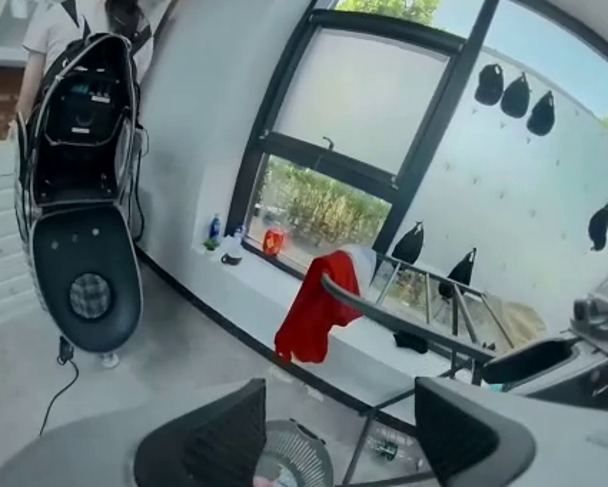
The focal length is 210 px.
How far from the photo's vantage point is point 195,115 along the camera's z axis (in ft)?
3.58

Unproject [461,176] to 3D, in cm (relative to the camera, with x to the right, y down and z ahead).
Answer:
(73.3, -34.7, 86.5)

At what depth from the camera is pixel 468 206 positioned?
86.7 centimetres

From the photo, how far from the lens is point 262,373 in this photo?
1.03m

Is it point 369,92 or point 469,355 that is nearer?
point 469,355

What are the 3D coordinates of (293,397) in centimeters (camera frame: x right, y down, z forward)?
(-7.7, 76.3, 93.4)

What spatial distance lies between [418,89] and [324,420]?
1.69 m

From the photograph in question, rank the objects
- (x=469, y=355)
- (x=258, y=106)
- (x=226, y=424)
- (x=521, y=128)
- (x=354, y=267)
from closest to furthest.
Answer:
(x=226, y=424), (x=469, y=355), (x=354, y=267), (x=521, y=128), (x=258, y=106)

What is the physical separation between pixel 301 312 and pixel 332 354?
529mm

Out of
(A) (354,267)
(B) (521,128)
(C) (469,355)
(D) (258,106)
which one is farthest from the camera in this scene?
(D) (258,106)

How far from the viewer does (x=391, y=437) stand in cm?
78.2

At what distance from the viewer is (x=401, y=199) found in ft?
3.05

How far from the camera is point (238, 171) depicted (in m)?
1.29

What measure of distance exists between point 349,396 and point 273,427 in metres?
0.52

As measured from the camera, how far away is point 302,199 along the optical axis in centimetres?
128.0

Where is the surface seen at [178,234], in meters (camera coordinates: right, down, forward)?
(-0.757, -0.070, 1.268)

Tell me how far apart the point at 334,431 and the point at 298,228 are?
1118 millimetres

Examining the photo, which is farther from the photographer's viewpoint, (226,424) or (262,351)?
(262,351)

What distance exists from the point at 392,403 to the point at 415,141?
123.2cm

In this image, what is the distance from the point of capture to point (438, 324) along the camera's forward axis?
1.00 metres

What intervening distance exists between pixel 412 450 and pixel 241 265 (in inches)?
54.15

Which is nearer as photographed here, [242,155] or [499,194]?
[499,194]

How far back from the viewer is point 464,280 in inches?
34.39
